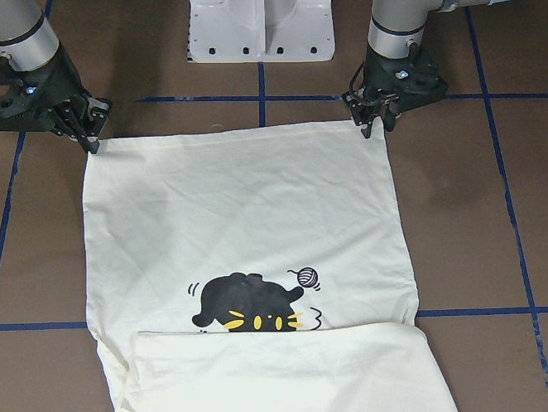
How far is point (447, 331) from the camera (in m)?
0.841
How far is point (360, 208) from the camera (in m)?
0.913
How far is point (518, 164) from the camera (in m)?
0.967
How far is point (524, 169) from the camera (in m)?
0.967
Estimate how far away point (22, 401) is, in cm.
77.4
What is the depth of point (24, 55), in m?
0.667
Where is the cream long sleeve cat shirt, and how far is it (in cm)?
(271, 370), 79.9 cm
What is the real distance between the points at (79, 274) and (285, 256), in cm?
30.5
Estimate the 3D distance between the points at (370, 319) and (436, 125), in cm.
38.1
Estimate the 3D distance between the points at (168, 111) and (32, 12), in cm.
34.1
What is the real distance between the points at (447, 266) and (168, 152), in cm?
48.2
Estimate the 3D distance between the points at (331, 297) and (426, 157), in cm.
30.2
